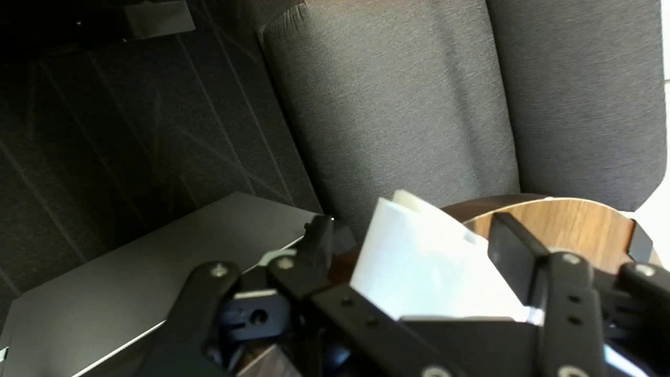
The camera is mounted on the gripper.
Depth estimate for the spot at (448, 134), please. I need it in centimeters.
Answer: About 106.2 centimeters.
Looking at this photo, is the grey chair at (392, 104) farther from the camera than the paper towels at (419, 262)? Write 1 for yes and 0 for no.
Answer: 1
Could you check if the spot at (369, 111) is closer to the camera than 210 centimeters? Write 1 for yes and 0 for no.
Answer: 1
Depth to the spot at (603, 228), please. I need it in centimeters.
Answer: About 26.4 centimeters.
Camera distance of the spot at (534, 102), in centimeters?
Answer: About 116.2 centimeters.
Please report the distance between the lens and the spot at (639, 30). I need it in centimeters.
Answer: About 96.8 centimeters.
